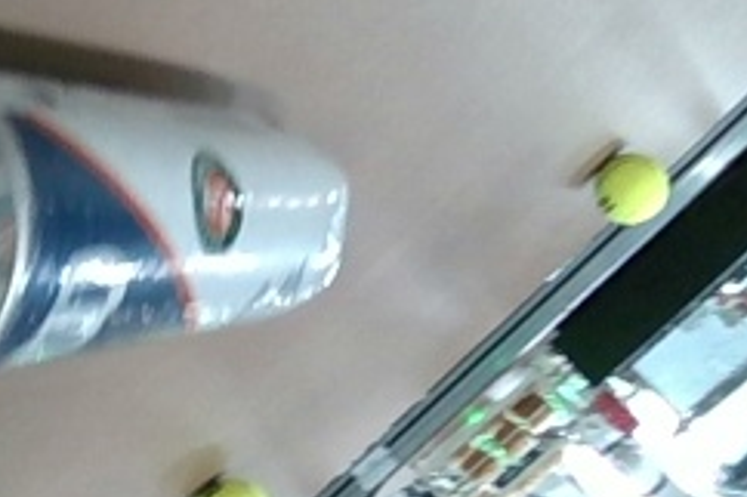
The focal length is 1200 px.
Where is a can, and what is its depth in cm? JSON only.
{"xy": [131, 233], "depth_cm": 31.2}
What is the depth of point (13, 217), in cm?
27.4
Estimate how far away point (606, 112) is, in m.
0.954
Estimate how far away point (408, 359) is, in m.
1.245
